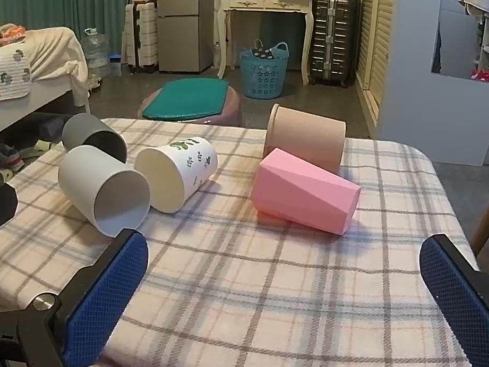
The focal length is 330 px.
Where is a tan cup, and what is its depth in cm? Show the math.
Pixel: (310, 137)
Endpoints: (267, 129), (343, 147)
Size in the image = sqrt((343 - 267)^2 + (147 - 129)^2) = 78 px
True size: about 8.8 cm
Depth = focal length * true size / size in the image = 330 * 8.8 / 78 = 37.2 cm
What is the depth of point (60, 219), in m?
0.30
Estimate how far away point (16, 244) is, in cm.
24.8
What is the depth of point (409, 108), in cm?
142.5
